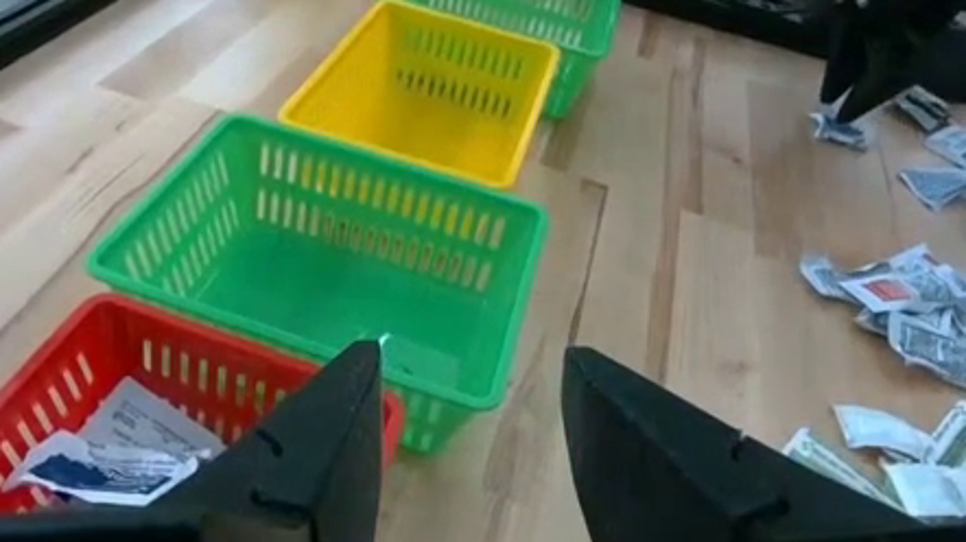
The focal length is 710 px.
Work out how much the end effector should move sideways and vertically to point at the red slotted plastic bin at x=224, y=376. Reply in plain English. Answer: You'd go 76 millimeters left and 66 millimeters down.
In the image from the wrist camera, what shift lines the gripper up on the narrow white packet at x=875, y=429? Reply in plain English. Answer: That's 191 millimeters right and 124 millimeters down.
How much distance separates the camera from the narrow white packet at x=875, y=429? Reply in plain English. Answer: Maybe 309 millimeters.
